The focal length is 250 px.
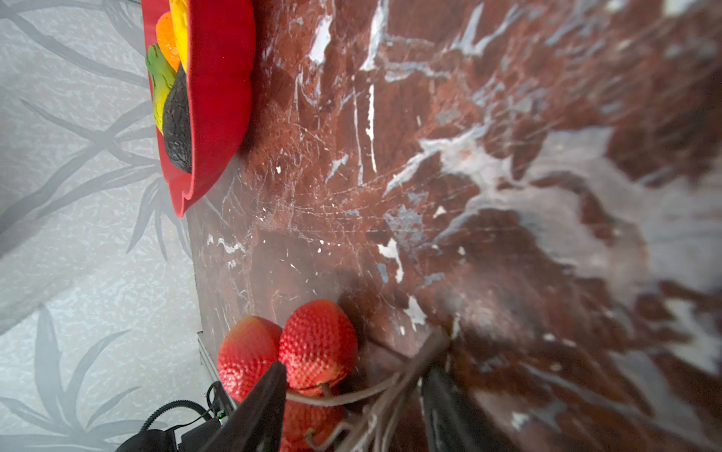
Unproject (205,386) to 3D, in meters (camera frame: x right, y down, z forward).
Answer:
(-0.375, 0.381, 0.651)

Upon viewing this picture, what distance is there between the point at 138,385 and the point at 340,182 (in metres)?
0.75

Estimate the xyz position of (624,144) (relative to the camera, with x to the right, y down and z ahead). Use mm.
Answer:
(56, -16, 52)

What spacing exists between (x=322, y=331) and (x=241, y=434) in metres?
0.05

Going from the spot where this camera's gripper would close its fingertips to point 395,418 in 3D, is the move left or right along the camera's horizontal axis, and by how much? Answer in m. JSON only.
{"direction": "right", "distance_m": 0.017}

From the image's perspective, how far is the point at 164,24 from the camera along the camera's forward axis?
21.1 cm

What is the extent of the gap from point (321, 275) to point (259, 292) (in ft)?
0.38

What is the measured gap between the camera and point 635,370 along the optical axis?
0.06m

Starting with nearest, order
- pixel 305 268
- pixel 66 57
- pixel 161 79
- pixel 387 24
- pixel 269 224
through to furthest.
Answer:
pixel 387 24 → pixel 305 268 → pixel 269 224 → pixel 161 79 → pixel 66 57

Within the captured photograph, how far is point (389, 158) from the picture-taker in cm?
10.0

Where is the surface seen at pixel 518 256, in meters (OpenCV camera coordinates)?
(0.045, 0.007, 0.069)

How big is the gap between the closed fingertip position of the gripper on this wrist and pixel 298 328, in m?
0.03

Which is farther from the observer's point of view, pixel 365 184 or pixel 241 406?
pixel 365 184

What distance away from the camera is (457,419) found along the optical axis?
0.215 feet

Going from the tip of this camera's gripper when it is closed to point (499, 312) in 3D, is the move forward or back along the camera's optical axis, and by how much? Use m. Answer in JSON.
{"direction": "back", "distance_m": 0.020}

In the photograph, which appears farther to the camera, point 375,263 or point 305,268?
point 305,268

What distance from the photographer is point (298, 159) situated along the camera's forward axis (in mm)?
154

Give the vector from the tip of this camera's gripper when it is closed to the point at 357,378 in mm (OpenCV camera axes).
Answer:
(4, 23, 38)

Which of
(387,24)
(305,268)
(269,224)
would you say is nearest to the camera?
(387,24)

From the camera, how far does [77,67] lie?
1.656ft

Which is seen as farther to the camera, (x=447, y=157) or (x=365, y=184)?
(x=365, y=184)

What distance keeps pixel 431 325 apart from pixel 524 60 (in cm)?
8.0

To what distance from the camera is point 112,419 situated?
21.69 inches

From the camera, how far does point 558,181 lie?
0.06 meters

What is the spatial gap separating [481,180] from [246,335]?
0.396 feet

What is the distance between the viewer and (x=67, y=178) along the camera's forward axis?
50.1cm
